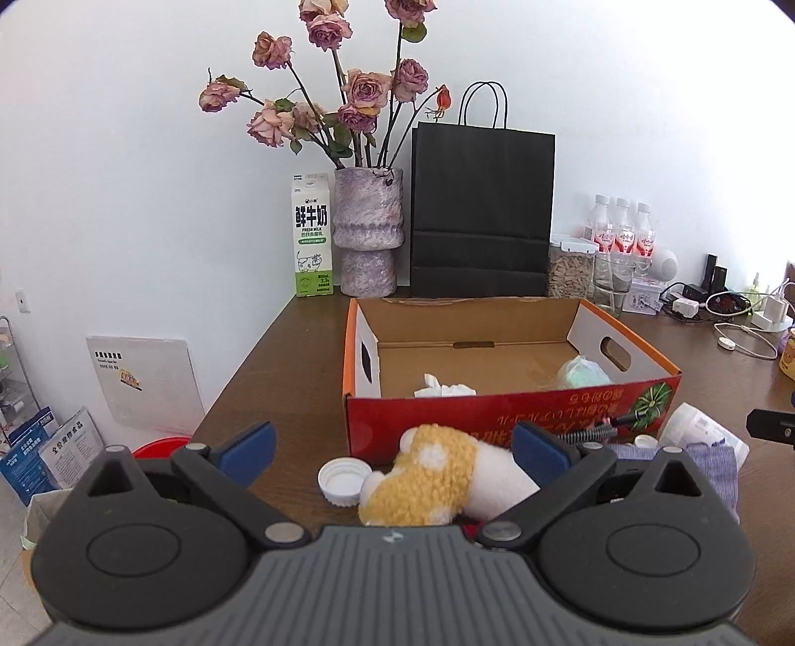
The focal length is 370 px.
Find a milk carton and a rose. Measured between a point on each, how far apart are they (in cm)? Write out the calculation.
Milk carton: pixel (310, 189), depth ~ 64.1 cm
Rose: pixel (272, 52), depth ~ 43.6 cm
Difference in the image plane ~ 17.7 cm
Depth difference = 64.1 - 43.6 = 20.5 cm
Total distance = sqrt(difference in the image plane**2 + depth difference**2) = sqrt(17.7**2 + 20.5**2) = 27.1 cm
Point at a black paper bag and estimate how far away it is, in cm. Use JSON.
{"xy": [481, 185], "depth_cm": 61.7}
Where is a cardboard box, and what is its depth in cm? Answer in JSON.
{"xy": [506, 348], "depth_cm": 50.6}
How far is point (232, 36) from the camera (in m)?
0.574
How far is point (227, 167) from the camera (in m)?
0.706
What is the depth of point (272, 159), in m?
0.701
